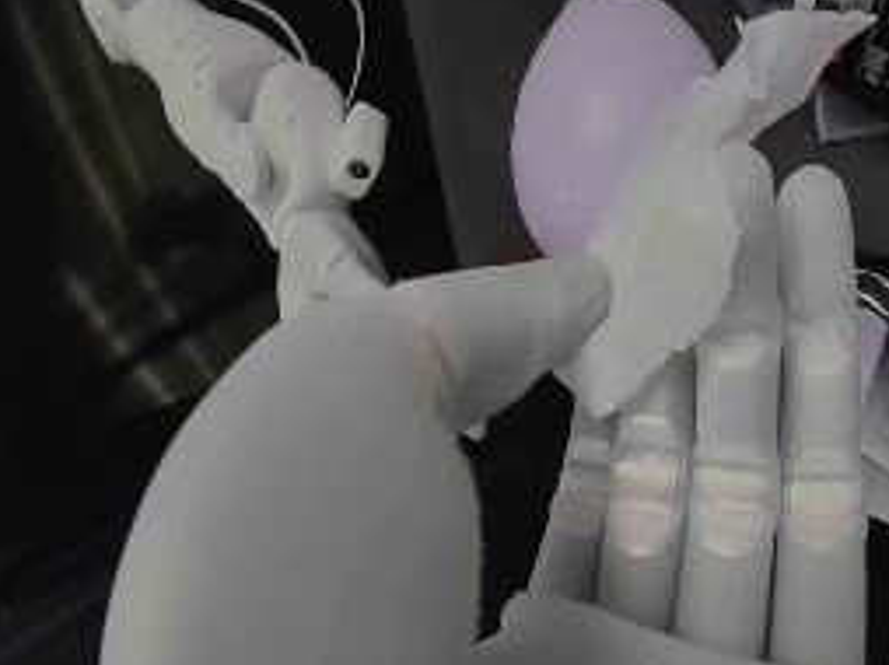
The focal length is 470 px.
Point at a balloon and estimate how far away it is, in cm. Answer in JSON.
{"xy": [596, 113], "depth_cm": 25.2}
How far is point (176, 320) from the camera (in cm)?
102.6
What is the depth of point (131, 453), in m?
1.015
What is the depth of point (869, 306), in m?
0.262
